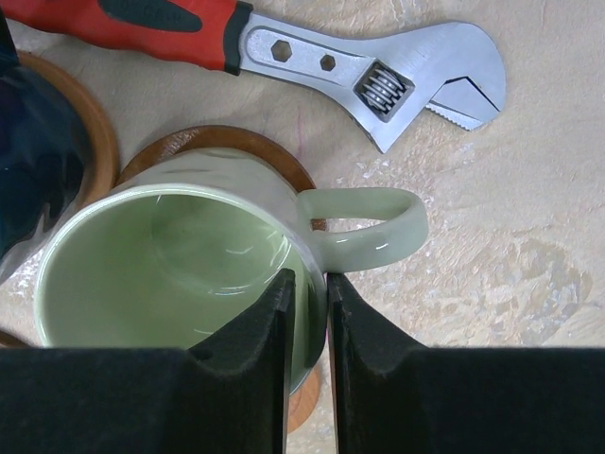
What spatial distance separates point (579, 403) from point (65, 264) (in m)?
0.137

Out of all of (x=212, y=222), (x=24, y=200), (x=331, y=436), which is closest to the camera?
(x=24, y=200)

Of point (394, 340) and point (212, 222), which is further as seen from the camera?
point (212, 222)

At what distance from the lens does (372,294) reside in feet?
0.776

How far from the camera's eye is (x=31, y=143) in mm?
143

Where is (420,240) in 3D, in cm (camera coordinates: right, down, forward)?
(3.9, 0.5, 13.6)

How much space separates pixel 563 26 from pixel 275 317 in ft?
0.650

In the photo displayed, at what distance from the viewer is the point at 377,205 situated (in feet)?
0.517

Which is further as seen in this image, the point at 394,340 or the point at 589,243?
the point at 589,243

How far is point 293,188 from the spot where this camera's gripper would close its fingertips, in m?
0.061

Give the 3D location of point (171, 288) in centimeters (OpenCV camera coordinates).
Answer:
(-6.2, 2.9, 19.6)

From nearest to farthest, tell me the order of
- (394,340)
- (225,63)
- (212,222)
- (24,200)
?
1. (394,340)
2. (24,200)
3. (225,63)
4. (212,222)

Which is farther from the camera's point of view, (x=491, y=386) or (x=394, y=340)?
(x=394, y=340)

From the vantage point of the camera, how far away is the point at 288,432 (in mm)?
260

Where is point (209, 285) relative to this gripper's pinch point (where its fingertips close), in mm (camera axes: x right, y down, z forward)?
(-50, 12, 58)

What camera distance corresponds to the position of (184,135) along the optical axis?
0.634 ft

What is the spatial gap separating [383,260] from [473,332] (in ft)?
0.496

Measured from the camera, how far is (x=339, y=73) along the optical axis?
7.25 inches

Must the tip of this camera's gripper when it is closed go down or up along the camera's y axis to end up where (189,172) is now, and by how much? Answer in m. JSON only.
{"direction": "up", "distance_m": 0.035}

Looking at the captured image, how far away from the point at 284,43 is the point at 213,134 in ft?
0.170

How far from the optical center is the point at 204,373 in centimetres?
4.1

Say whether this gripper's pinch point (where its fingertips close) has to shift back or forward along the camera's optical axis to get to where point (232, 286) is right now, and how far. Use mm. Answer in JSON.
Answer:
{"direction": "forward", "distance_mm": 60}

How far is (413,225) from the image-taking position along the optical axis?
133 millimetres

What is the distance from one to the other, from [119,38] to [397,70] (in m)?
0.119

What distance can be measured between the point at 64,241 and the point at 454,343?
220 millimetres

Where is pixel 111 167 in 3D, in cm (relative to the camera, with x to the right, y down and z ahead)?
(-9.1, -2.8, 19.8)

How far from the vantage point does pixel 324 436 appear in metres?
0.273
